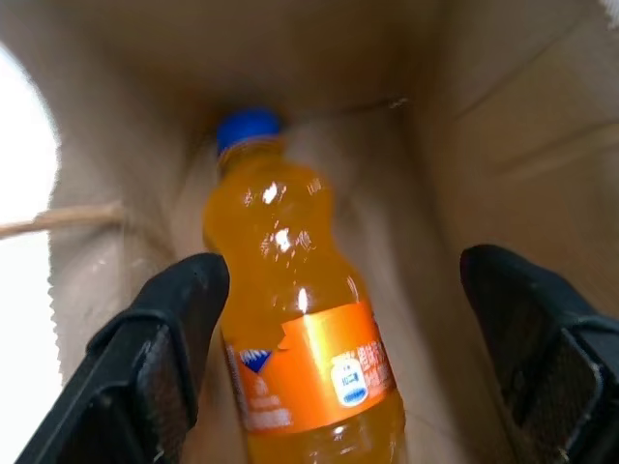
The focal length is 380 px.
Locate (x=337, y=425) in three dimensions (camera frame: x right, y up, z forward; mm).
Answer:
(10, -63, 124)

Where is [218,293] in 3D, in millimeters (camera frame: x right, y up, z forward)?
(-22, -15, 95)

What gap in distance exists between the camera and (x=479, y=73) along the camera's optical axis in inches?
5.04

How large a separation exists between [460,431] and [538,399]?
0.349 ft

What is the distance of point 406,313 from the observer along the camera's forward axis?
17.4 centimetres

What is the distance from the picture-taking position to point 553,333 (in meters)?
0.07

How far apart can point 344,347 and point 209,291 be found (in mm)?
62

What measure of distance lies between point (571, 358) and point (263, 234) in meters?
0.10

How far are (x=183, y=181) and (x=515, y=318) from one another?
0.475 ft

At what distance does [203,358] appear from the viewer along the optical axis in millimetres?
79

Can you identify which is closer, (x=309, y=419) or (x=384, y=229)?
(x=309, y=419)

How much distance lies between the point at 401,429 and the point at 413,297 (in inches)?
2.29

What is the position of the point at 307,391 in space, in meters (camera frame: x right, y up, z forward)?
(0.000, -0.053, 0.126)

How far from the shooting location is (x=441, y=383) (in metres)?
0.16

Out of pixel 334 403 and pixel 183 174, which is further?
pixel 183 174

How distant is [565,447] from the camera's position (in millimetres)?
64

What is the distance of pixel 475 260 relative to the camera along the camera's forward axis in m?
0.10

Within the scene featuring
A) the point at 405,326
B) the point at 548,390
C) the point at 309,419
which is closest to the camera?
the point at 548,390

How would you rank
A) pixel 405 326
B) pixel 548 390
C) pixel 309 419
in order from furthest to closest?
pixel 405 326 → pixel 309 419 → pixel 548 390

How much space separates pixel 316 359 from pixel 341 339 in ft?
0.04

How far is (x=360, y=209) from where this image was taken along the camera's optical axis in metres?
0.19

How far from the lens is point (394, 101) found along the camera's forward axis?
0.19 m

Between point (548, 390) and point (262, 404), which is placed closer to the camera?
point (548, 390)
